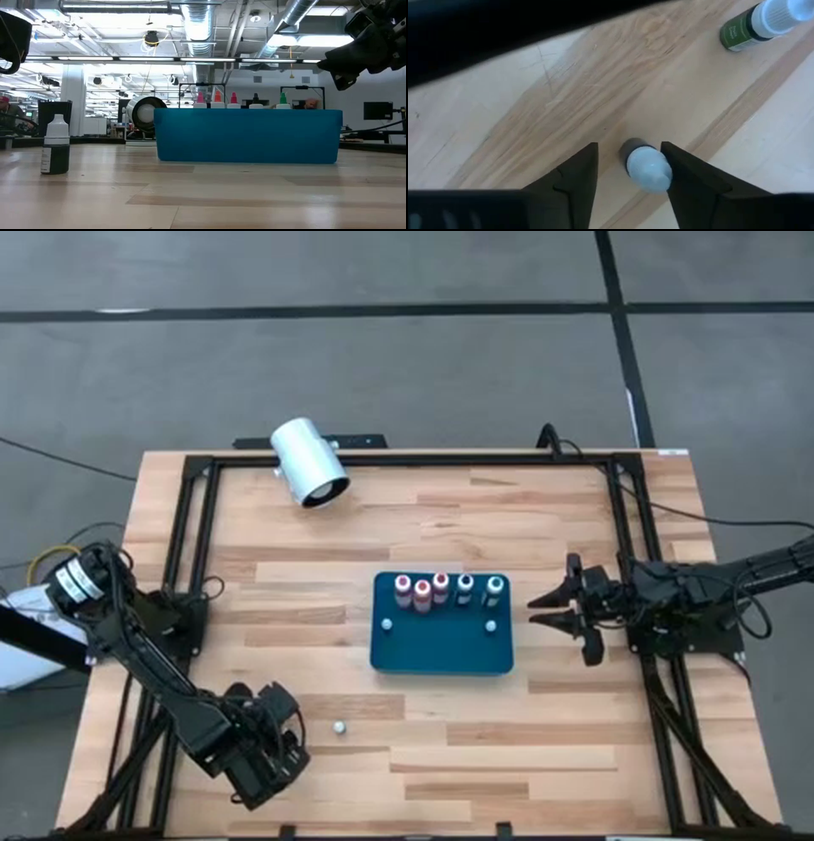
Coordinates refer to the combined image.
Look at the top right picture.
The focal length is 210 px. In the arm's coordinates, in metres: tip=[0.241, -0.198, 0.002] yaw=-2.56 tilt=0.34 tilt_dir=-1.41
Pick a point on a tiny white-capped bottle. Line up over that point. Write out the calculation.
Tiny white-capped bottle: at (648, 166)
Where the gripper would land: (631, 152)
Gap right in the picture ≈ 0.002 m
Gap up in the picture ≈ -0.001 m
Picture right, in the arm's axes = (cos(yaw), sin(yaw)) = (cos(-2.56), sin(-2.56)) = (-0.836, -0.549)
Picture up, in the arm's axes = (-sin(yaw), cos(yaw)) = (0.549, -0.836)
Move = gap right × picture right + gap up × picture up = 0.002 × (-0.836, -0.549) + (-0.001) × (0.549, -0.836) = (-0.002, 0.000) m
Target = tip + move = (0.241, -0.198) + (-0.002, 0.000) = (0.239, -0.198) m
Distance to move = √((-0.002)² + 0.000²) = 0.002 m
Lined up before moving (within 0.02 m)? 0.002 < 0.02, so yes
